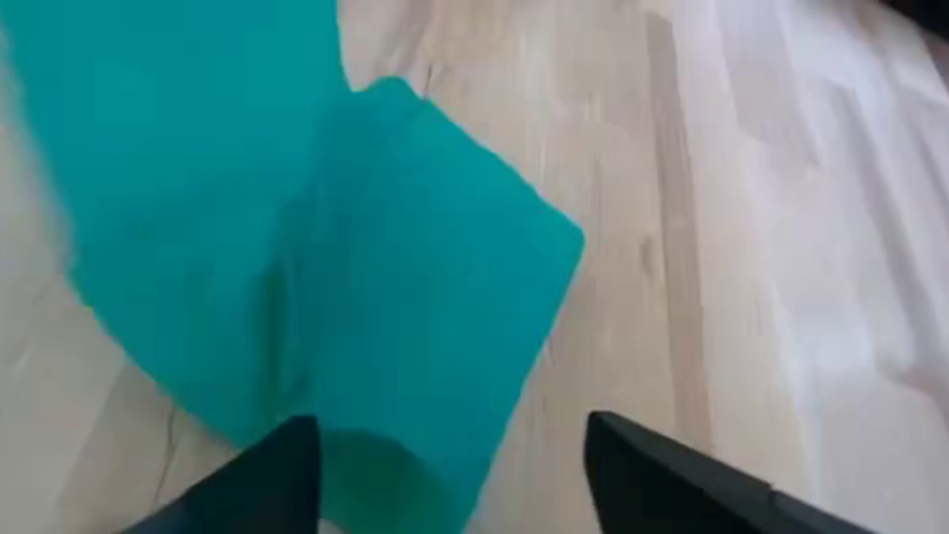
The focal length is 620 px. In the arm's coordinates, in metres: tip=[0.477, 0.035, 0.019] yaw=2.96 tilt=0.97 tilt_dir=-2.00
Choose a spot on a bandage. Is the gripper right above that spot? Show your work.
Bandage: at (342, 304)
Where the gripper would land: (417, 474)
Error right in the image ~ -0.019 m
Error up in the image ~ 0.035 m
Image right, in the arm's axes = (cos(yaw), sin(yaw)) = (cos(2.96), sin(2.96)) = (-0.984, 0.181)
Image up, in the arm's axes = (-sin(yaw), cos(yaw)) = (-0.181, -0.984)
Move = error right * image right + error up * image up = -0.019 * (-0.984, 0.181) + 0.035 * (-0.181, -0.984) = (0.012, -0.038) m
New position = tip + move = (0.477, 0.035) + (0.012, -0.038) = (0.489, -0.003) m
Distance to move = sqrt(0.012**2 + (-0.038)**2) = 0.040 m
Lined up (within 0.02 m)? 0.040 >= 0.02, so no
